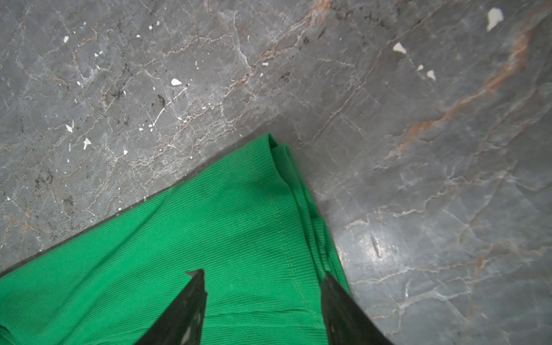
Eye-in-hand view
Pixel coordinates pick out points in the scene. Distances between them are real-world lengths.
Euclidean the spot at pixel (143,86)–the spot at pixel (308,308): 21.4 cm
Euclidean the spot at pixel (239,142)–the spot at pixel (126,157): 11.1 cm
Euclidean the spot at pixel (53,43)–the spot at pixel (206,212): 21.0 cm
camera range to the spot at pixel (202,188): 15.8 cm
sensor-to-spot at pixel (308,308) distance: 14.6 cm
